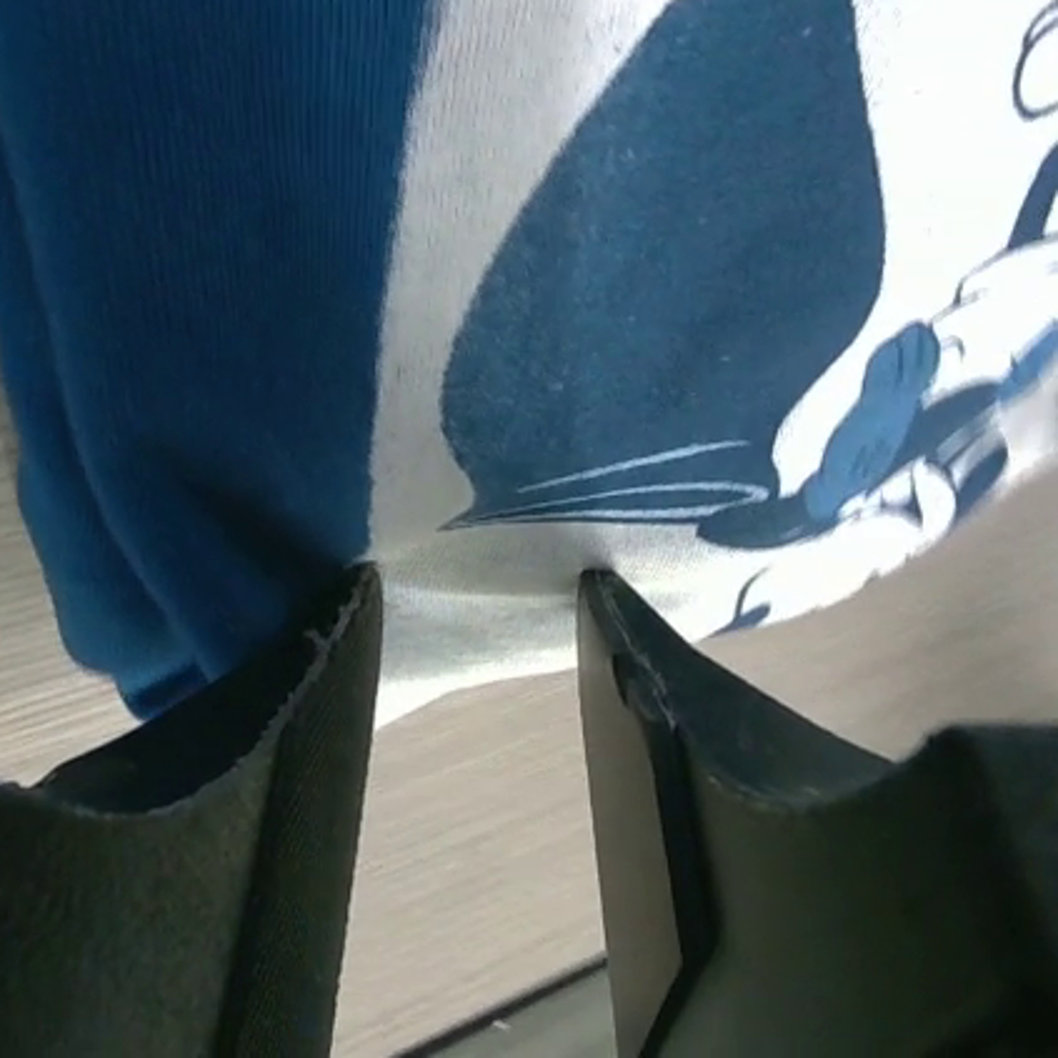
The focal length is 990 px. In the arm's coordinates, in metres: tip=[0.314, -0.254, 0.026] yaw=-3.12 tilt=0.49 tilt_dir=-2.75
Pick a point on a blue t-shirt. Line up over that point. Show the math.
Blue t-shirt: at (488, 226)
Going straight down, the gripper lands at: (483, 583)
Gap right in the picture ≈ 0.002 m
Gap up in the picture ≈ 0.058 m
Picture right, in the arm's axes = (cos(yaw), sin(yaw)) = (cos(-3.12), sin(-3.12)) = (-1.000, -0.022)
Picture up, in the arm's axes = (-sin(yaw), cos(yaw)) = (0.022, -1.000)
Move = gap right × picture right + gap up × picture up = 0.002 × (-1.000, -0.022) + 0.058 × (0.022, -1.000) = (-0.001, -0.058) m
Target = tip + move = (0.314, -0.254) + (-0.001, -0.058) = (0.313, -0.312) m
Length of the move = √((-0.001)² + (-0.058)²) = 0.058 m
Lined up before the move (within 0.02 m)? 0.058 ≥ 0.02, so no
